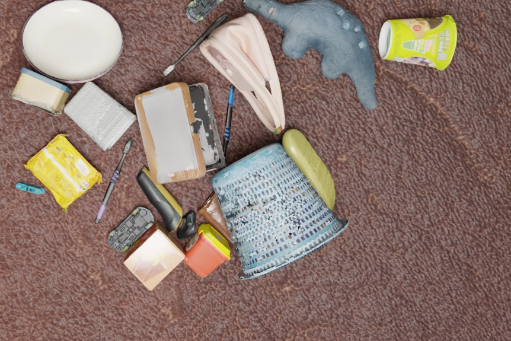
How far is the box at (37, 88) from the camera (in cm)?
100.6
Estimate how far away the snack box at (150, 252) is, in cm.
107.3
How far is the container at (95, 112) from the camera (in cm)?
106.3
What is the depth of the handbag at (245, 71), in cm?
103.9
